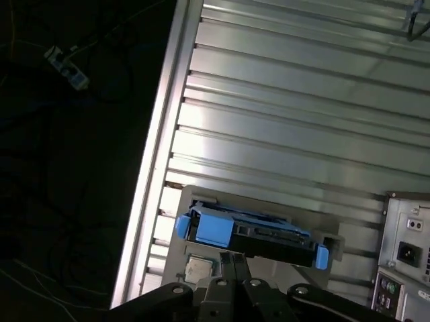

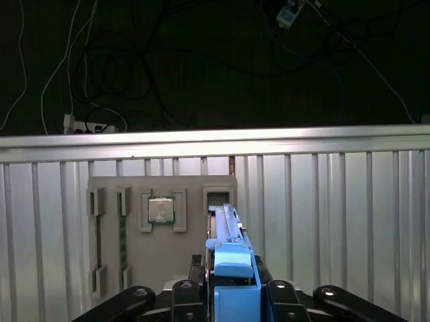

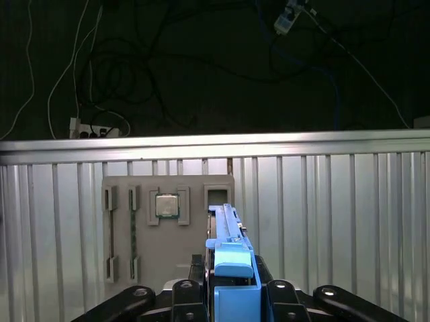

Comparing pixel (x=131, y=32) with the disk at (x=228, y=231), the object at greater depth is pixel (x=131, y=32).
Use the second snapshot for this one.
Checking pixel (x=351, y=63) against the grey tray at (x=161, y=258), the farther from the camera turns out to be pixel (x=351, y=63).
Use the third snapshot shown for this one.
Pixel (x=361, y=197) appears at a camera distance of 42.7 centimeters.
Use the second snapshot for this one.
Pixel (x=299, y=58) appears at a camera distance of 117.9 centimeters.
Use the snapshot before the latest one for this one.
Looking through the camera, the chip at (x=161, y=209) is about 35.3 centimeters away.
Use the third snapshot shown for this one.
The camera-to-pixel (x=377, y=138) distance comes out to 42.4 centimeters.
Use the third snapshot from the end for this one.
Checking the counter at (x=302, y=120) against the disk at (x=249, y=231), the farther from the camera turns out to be the counter.
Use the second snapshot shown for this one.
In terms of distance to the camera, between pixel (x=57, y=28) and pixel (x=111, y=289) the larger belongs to pixel (x=57, y=28).
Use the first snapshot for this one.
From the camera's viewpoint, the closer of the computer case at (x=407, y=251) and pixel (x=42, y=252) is the computer case at (x=407, y=251).
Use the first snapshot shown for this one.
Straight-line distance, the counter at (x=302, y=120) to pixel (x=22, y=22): 137.1 centimeters.
